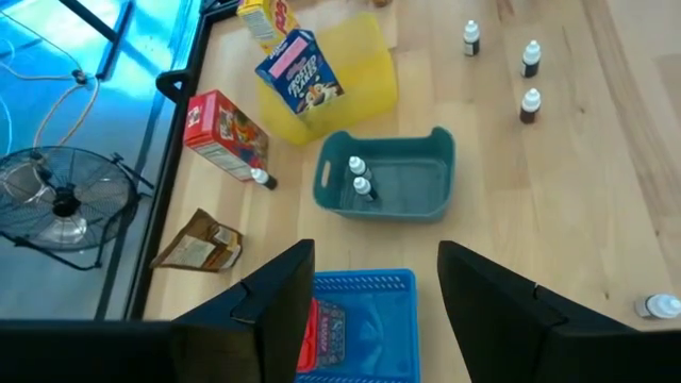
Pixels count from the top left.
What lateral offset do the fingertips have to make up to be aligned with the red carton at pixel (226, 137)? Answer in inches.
Left 6.3 in.
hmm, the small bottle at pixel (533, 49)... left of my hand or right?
Right.
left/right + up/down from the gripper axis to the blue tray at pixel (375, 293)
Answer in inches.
Right 0.9 in / down 6.9 in.
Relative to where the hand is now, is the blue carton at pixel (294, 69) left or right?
Left.
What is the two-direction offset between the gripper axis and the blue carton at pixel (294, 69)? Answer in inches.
Left 2.7 in / up 2.2 in.
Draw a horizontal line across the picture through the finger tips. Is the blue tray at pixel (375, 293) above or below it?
Below.
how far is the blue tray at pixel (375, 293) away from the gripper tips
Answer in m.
0.285 m.
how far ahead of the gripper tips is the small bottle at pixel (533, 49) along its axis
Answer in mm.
321 mm.
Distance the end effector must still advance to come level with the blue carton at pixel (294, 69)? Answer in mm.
335 mm.
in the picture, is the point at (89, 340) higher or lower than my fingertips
Lower.
